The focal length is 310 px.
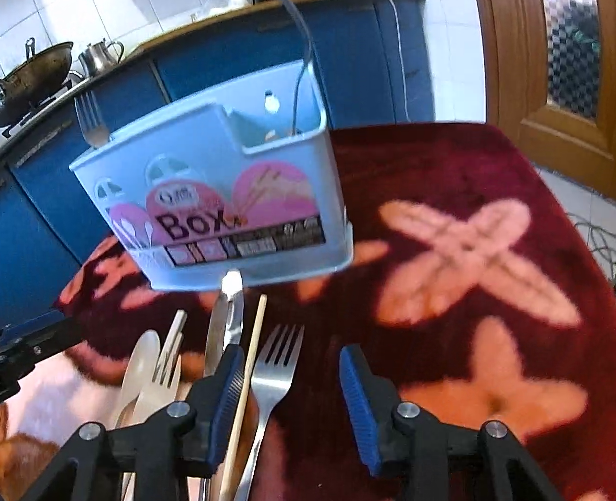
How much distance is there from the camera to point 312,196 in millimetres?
187

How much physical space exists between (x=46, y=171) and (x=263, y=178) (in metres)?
0.587

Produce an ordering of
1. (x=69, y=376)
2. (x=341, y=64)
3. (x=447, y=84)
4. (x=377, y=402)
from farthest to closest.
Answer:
1. (x=447, y=84)
2. (x=341, y=64)
3. (x=69, y=376)
4. (x=377, y=402)

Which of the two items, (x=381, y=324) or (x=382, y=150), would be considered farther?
(x=382, y=150)

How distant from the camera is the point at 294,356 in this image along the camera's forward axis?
0.170m

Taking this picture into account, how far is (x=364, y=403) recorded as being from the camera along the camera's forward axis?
8.4 centimetres

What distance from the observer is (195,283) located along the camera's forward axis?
240 millimetres

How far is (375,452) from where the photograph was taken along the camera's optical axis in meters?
0.066

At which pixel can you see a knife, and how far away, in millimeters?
(229,318), 196 millimeters

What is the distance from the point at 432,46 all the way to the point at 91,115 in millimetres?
1511

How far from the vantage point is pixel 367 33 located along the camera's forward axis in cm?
89.6

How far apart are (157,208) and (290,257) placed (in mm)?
99

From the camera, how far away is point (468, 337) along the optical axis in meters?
0.153

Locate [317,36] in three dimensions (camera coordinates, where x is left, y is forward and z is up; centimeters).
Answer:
(-4.1, 77.6, 66.0)

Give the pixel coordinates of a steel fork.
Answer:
(276, 373)

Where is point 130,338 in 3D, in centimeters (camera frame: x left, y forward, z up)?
(14.6, 21.4, -7.1)

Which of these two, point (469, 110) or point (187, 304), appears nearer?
point (187, 304)

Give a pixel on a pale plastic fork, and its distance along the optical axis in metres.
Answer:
[164,368], 0.175 metres

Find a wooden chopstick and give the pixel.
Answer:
(246, 378)

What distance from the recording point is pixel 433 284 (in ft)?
0.616

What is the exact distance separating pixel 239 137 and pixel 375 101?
42.76 inches
